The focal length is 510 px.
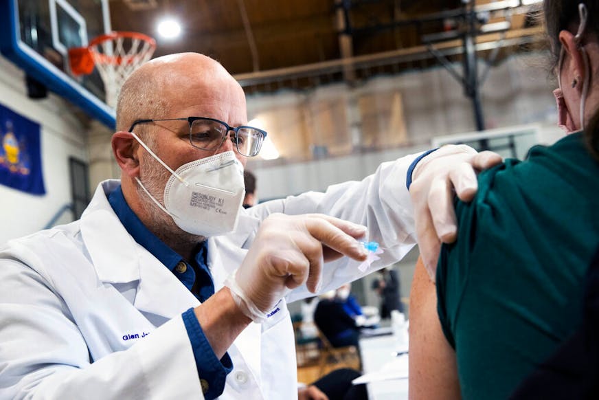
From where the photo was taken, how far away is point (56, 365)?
39.6 inches

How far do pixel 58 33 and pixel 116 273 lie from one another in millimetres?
3718

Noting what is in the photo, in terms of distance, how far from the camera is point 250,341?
1.36 m

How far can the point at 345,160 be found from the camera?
8500mm

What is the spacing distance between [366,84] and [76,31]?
17.8 feet

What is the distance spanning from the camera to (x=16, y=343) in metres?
0.99

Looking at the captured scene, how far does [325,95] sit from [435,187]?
8.33 meters

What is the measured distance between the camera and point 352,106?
28.9 ft

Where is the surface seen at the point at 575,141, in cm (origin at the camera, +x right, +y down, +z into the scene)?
(33, -7, 61)

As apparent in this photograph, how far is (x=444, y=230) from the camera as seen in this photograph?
2.26 ft

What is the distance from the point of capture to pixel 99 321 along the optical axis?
46.2 inches

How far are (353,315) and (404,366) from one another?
4.90 meters

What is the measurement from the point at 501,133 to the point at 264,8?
4.25m

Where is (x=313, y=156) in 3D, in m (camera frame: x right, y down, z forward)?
(0.24, -0.74, 8.62)

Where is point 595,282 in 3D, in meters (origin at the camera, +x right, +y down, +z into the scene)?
(0.26, 0.07, 0.45)

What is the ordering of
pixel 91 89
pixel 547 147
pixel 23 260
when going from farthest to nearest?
pixel 91 89, pixel 23 260, pixel 547 147

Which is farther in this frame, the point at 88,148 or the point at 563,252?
the point at 88,148

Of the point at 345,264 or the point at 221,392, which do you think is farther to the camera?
the point at 345,264

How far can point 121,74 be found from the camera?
14.5ft

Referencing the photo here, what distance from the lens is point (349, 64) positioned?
883cm

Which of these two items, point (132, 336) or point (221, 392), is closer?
point (221, 392)

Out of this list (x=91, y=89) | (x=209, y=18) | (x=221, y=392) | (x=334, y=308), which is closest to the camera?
(x=221, y=392)

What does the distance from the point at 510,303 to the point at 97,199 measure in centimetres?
126
